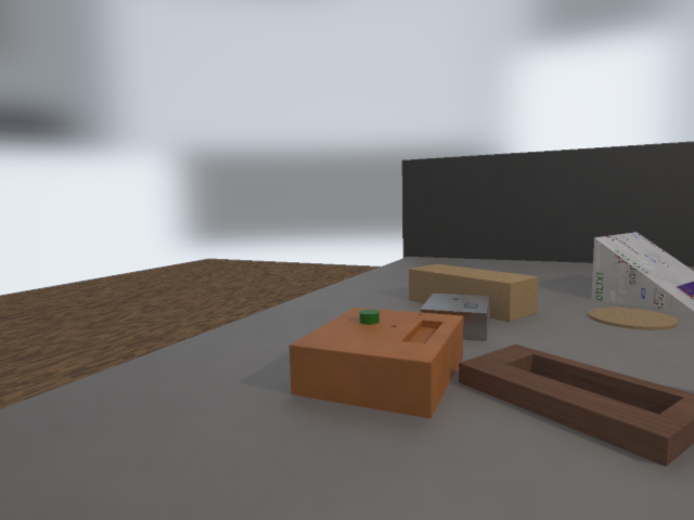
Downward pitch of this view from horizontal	8°
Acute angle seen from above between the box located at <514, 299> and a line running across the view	52°
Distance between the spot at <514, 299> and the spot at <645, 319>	15.2 cm
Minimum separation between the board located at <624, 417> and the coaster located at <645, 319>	18.6 cm
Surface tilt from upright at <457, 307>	88°
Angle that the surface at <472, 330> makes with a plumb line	0°
